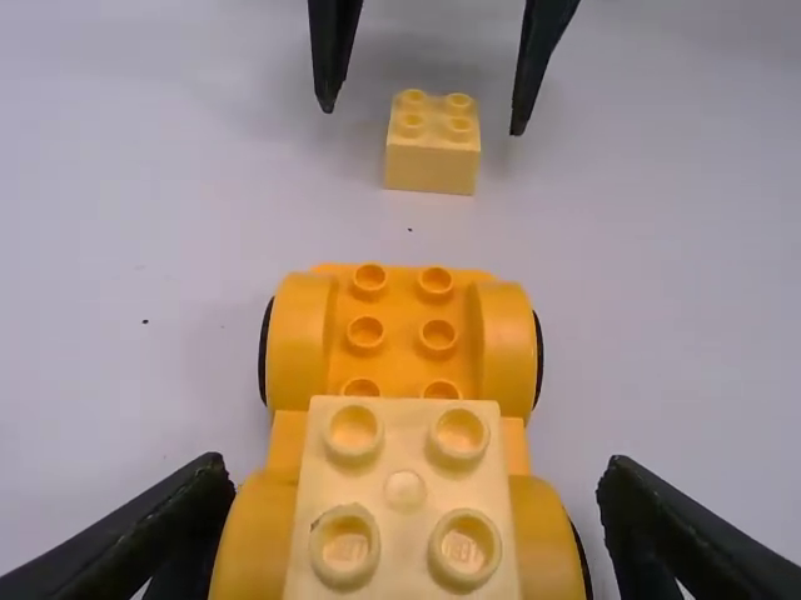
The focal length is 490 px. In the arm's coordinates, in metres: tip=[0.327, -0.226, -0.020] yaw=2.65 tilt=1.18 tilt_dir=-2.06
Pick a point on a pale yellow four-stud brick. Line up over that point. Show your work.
Pale yellow four-stud brick: pixel (403, 494)
Where the gripper would land: (413, 481)
Gap right in the image ≈ -0.002 m
Gap up in the image ≈ -0.010 m
Image right, in the arm's axes = (cos(yaw), sin(yaw)) = (cos(2.65), sin(2.65)) = (-0.882, 0.472)
Image up, in the arm's axes = (-sin(yaw), cos(yaw)) = (-0.472, -0.882)
Move = gap right · image right + gap up · image up = -0.002 · (-0.882, 0.472) + (-0.010) · (-0.472, -0.882) = (0.006, 0.008) m
New position = tip + move = (0.327, -0.226) + (0.006, 0.008) = (0.333, -0.218) m
Length of the move = √(0.006² + 0.008²) = 0.010 m
Already lined up (within 0.02 m)? 0.010 < 0.02, so yes
